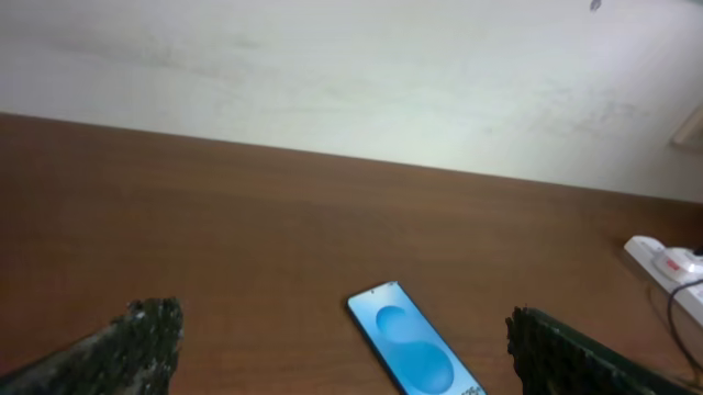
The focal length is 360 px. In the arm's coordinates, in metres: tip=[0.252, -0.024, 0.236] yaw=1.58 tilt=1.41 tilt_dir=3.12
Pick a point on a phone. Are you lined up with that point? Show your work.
Phone: pixel (428, 371)
Going straight down, the gripper lands: below the picture
Offset right in the picture ≈ 0.128 m
Offset up in the picture ≈ 0.131 m
Picture right, in the arm's axes = (cos(yaw), sin(yaw)) = (cos(1.58), sin(1.58)) = (-0.009, 1.000)
Picture up, in the arm's axes = (-sin(yaw), cos(yaw)) = (-1.000, -0.009)
Move = offset right × picture right + offset up × picture up = 0.128 × (-0.009, 1.000) + 0.131 × (-1.000, -0.009) = (-0.132, 0.127) m
New position = tip + move = (0.252, -0.024) + (-0.132, 0.127) = (0.120, 0.103) m
Length of the move = √((-0.132)² + 0.127²) = 0.183 m
Lined up (within 0.02 m)? 0.183 ≥ 0.02, so no
